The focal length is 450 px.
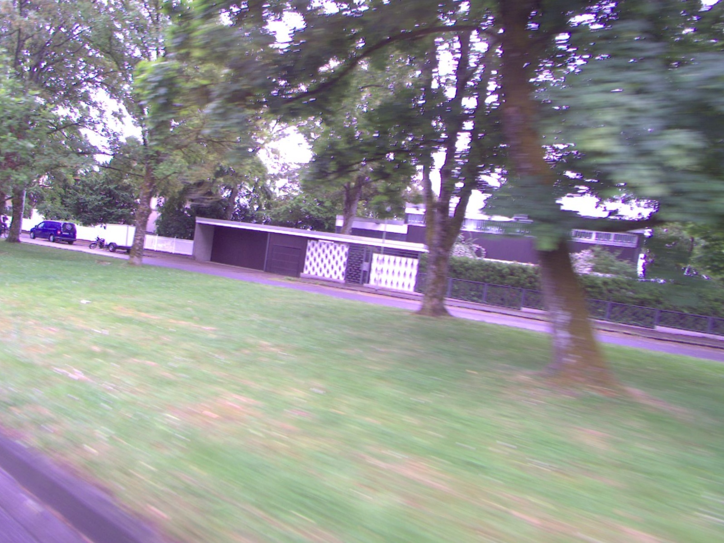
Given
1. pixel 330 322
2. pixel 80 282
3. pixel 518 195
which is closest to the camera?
pixel 518 195

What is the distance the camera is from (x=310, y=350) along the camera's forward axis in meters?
6.86

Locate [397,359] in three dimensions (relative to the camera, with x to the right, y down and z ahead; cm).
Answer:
(56, 134, 711)

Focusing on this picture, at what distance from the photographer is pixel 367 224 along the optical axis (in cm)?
3624

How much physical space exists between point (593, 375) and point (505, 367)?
4.83 ft

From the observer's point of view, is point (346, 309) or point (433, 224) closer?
point (346, 309)

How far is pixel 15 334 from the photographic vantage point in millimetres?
5768

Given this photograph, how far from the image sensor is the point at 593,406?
5509 mm

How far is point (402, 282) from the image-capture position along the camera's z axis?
28739 mm

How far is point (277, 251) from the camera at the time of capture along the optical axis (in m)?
32.8

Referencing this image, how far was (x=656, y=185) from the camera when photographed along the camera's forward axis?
416 centimetres

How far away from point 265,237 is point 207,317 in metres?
27.2

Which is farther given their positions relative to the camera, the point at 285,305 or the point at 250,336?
the point at 285,305

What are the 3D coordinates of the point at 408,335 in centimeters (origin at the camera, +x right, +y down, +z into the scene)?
(103, 139, 1003)

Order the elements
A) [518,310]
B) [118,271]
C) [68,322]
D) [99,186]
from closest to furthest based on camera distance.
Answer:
[68,322], [118,271], [518,310], [99,186]

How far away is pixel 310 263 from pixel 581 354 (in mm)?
26354

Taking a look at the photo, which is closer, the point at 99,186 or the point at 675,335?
the point at 675,335

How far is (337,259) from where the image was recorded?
3070cm

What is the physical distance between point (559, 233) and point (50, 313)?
26.8 ft

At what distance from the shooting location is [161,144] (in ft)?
22.0

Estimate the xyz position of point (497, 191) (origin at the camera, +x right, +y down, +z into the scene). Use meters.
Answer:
(1.73, -0.99, 5.88)

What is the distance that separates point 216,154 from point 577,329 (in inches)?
221

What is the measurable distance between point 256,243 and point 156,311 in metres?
27.2
